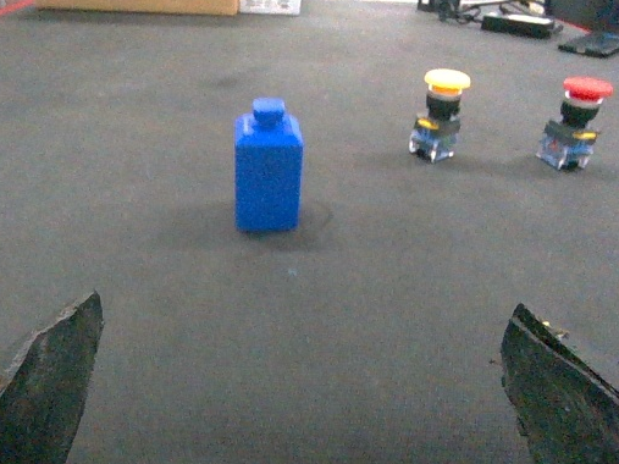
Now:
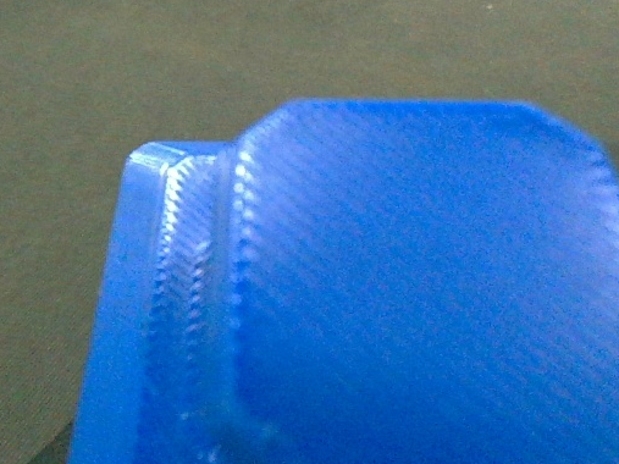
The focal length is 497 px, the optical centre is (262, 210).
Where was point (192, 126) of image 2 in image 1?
[151, 158]
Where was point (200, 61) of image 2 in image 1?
[150, 129]
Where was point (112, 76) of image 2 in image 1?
[94, 139]
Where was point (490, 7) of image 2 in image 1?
[325, 97]
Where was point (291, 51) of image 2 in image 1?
[206, 122]
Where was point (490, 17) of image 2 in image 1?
[326, 102]
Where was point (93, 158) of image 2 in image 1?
[93, 175]
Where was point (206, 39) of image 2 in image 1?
[151, 119]
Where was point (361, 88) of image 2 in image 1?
hidden
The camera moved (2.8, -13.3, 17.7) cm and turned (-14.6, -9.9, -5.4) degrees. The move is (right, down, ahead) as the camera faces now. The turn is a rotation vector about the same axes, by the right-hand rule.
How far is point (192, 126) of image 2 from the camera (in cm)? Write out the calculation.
In image 1: (151, 158)
Lens distortion: small
Without the rotation = (151, 158) rotated by (14.6, 9.9, 5.4) degrees = (247, 19)
Shift in y = 19 - 126 = -107 px
Pixels from centre = 19 - 210 = -191 px
Depth = (focal length * move down - pixels from centre * move ahead) / shift = (497 * (-13.3) - (-191) * 17.7) / (-107) = (-6610.1 - (-3380.7)) / (-107) = -3229.4 / (-107) = 30.2 cm
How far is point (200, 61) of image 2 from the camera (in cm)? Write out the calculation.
In image 1: (150, 129)
Lens distortion: small
Without the rotation = (150, 129) rotated by (14.6, 9.9, 5.4) degrees = (247, -13)
Shift in y = -13 - 61 = -74 px
Pixels from centre = -13 - 210 = -223 px
Depth = (focal length * move down - pixels from centre * move ahead) / shift = (497 * (-13.3) - (-223) * 17.7) / (-74) = (-6610.1 - (-3947.1)) / (-74) = -2663 / (-74) = 36.0 cm
